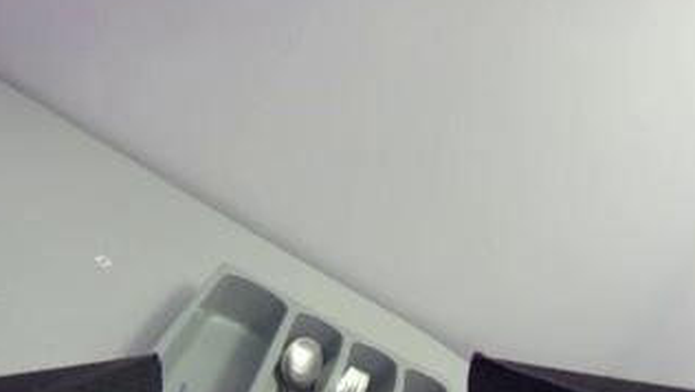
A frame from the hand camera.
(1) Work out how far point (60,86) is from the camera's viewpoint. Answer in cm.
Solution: Roughly 75.5 centimetres
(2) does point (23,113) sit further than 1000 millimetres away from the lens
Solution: No
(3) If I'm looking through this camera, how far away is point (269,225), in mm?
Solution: Roughly 757 millimetres
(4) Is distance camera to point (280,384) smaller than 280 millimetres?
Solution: No
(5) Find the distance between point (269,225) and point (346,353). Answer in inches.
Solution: Roughly 12.7 inches
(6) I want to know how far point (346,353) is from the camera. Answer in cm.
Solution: Roughly 47.8 centimetres
